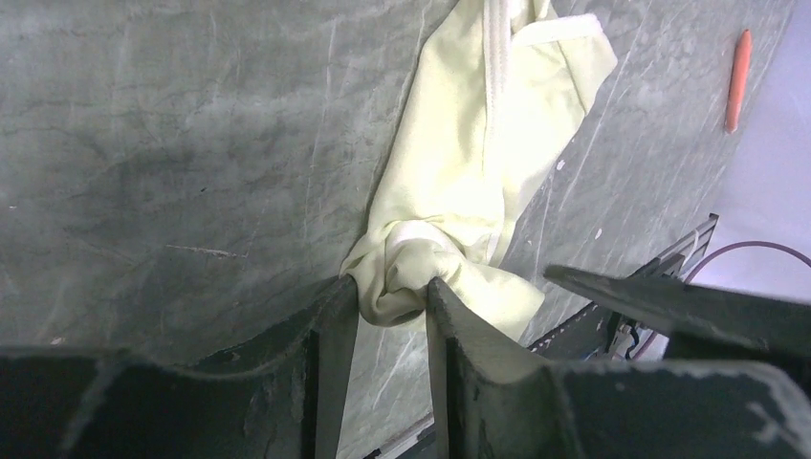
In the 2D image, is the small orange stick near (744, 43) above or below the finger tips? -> above
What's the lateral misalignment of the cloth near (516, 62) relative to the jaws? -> right: 48mm
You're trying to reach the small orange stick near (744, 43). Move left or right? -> right
